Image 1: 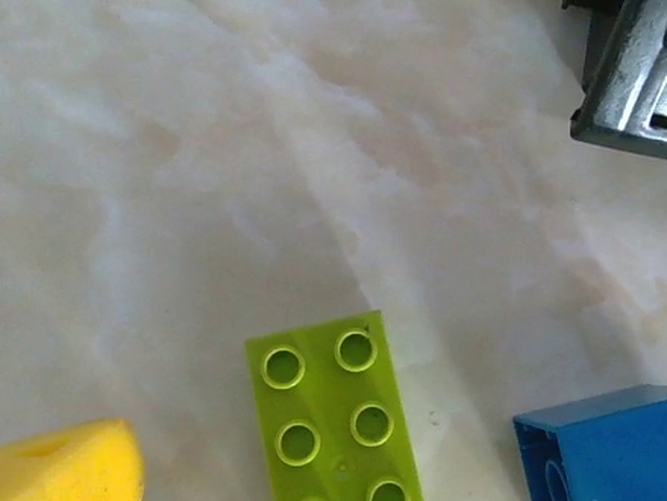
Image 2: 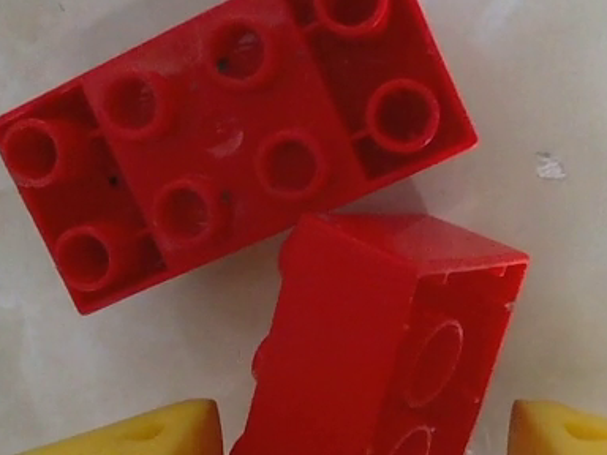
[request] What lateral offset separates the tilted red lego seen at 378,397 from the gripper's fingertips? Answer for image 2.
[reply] 0.1cm to the right
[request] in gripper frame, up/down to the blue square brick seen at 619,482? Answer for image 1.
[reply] 2.9cm down
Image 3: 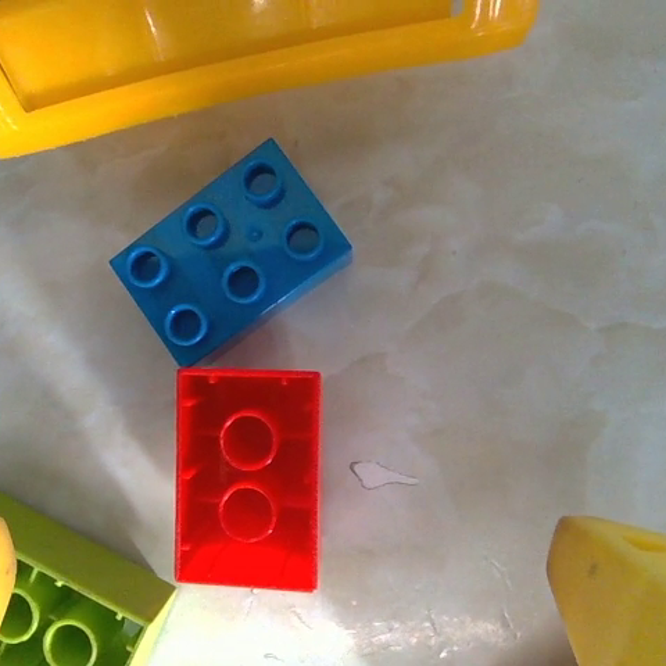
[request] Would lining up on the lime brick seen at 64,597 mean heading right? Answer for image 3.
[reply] No
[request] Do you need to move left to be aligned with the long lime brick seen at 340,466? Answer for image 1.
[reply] Yes
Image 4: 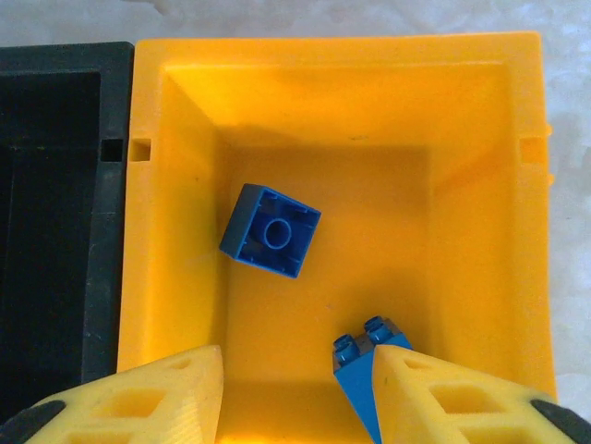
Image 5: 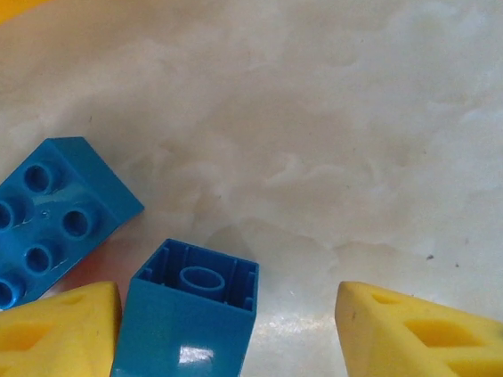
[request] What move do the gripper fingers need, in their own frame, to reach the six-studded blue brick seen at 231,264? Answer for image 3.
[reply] 1.1cm to the left; 3.5cm up; 4.7cm forward
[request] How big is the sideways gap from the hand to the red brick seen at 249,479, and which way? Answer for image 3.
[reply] 0.7cm to the left
